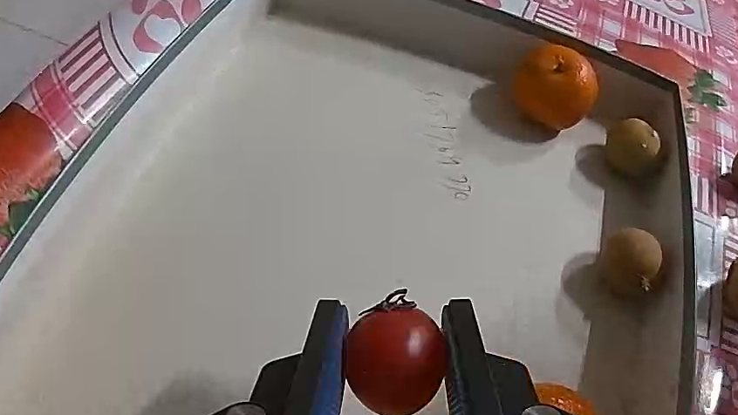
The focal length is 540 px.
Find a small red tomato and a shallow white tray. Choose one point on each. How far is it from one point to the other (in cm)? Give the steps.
Small red tomato: pixel (397, 350), depth ≈ 10.9 cm
Shallow white tray: pixel (334, 142), depth ≈ 21.8 cm
Offset in the image plane ≈ 5.7 cm
Depth offset = 21.8 − 10.9 = 10.9 cm
Straight-line distance = √(offset in the image plane² + depth offset²) = √(5.7² + 10.9²) = 12.3 cm
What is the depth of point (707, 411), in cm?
16.9
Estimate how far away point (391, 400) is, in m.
0.109
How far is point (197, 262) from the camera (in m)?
0.177
